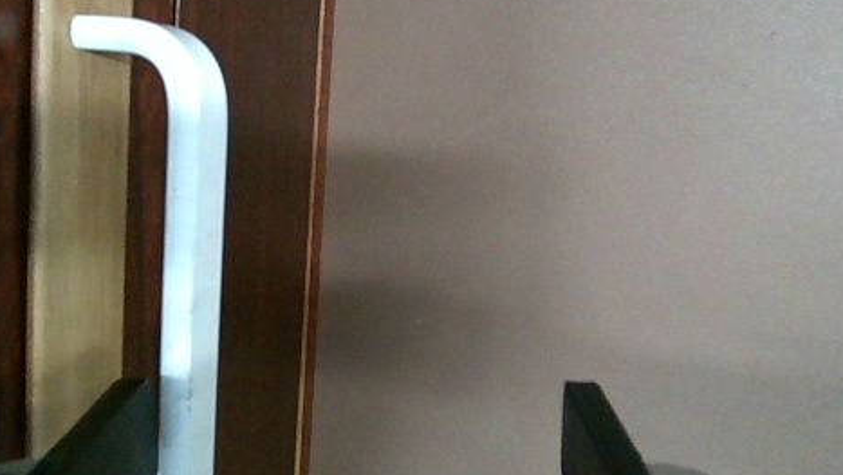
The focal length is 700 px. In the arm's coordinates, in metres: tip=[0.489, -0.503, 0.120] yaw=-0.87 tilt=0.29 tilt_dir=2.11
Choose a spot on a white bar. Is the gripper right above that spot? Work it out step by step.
White bar: at (192, 289)
Where the gripper would land: (464, 290)
Error right in the picture: about -0.025 m
Error up in the picture: about 0.035 m
Picture right, in the arm's axes = (cos(yaw), sin(yaw)) = (cos(-0.87), sin(-0.87)) = (0.645, -0.764)
Picture up, in the arm's axes = (-sin(yaw), cos(yaw)) = (0.764, 0.645)
Move = error right * picture right + error up * picture up = -0.025 * (0.645, -0.764) + 0.035 * (0.764, 0.645) = (0.011, 0.042) m
New position = tip + move = (0.489, -0.503) + (0.011, 0.042) = (0.500, -0.461) m
Distance to move = sqrt(0.011^2 + 0.042^2) = 0.043 m
Lined up (within 0.02 m)? 0.043 >= 0.02, so no
